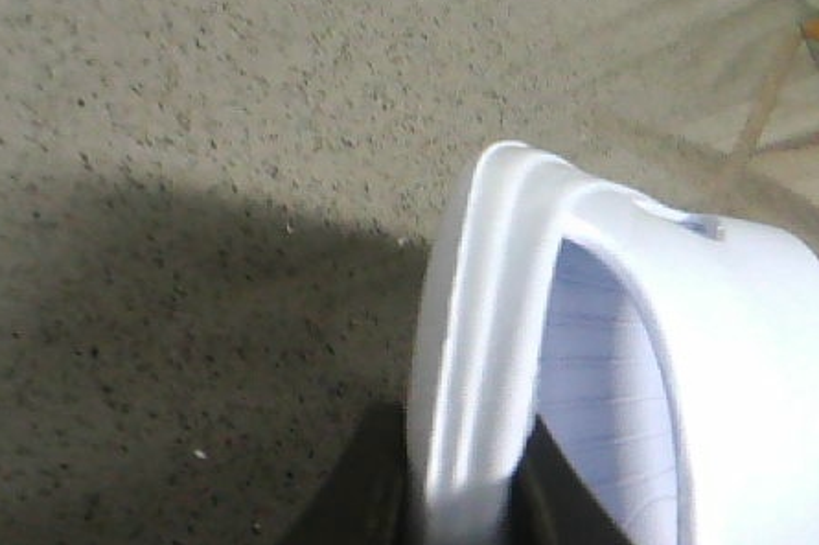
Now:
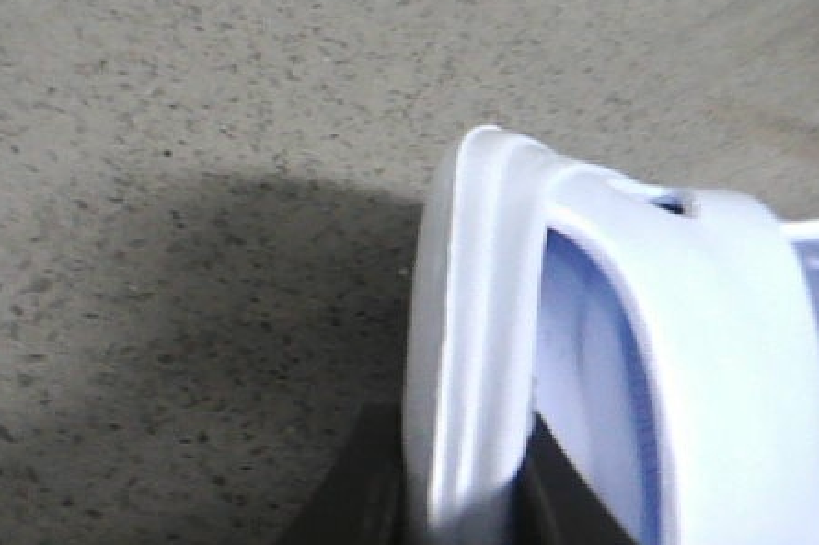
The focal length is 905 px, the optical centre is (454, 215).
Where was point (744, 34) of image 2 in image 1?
[616, 48]
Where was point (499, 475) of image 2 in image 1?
moved
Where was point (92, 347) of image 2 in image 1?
[9, 266]
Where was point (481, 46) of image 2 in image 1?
[375, 36]
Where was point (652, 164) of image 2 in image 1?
hidden
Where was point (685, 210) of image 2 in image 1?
moved
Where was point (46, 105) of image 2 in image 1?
out of view
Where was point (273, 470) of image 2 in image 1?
[163, 386]
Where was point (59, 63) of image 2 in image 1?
out of view
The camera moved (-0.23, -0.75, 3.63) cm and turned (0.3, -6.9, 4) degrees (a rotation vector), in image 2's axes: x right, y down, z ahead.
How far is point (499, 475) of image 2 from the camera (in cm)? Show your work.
Match in image 1: it moved, so can't triangulate
Depth by eye ≈ 9.6 cm
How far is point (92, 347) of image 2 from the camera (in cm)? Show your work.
Match in image 1: (9, 266)
Lens distortion: small
Without the rotation = (9, 266) rotated by (-0.3, 6.9, -4) degrees = (142, 294)
Shift in y = 294 - 347 = -53 px
Pixels from centre = 294 - 215 = 79 px
Depth = (focal length * move down - pixels from centre * move ahead) / shift = (905 * (-0.75) - 79 * 3.63) / (-53) = (-678.75 - 286.77) / (-53) = -965.52 / (-53) = 18.2 cm
